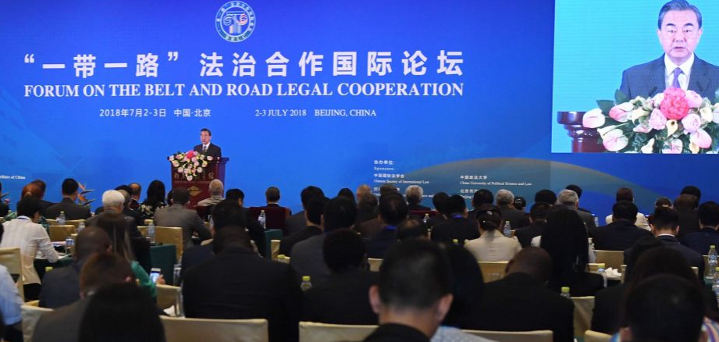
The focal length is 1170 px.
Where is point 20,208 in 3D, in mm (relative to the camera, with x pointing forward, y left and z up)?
(8216, 2429, -269)

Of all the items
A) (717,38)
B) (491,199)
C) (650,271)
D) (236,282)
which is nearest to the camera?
(650,271)

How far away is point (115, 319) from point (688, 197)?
7790 millimetres

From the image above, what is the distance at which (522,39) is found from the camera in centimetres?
1377

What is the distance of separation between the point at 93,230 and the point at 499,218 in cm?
342

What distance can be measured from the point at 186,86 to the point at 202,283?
31.4ft

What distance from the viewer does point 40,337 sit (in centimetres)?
401

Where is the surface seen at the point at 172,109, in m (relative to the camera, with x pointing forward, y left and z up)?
(14.59, 2.34, 0.77)

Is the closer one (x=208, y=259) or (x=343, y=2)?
(x=208, y=259)

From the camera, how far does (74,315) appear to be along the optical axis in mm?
3981

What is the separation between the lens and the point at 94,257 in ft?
14.0

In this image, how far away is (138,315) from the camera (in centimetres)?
293

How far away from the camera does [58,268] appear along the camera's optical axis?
5491 mm

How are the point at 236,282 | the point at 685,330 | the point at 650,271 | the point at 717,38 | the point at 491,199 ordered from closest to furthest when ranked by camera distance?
the point at 685,330, the point at 650,271, the point at 236,282, the point at 491,199, the point at 717,38

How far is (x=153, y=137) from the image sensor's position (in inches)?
575

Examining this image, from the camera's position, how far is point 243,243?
5706 millimetres

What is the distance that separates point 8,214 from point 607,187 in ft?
22.7

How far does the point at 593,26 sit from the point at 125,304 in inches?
442

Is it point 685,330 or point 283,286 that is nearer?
point 685,330

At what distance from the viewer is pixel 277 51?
14.3 metres

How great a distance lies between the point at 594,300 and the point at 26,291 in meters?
3.83

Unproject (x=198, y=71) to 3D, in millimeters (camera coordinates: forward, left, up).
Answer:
(14506, 2000, 1241)
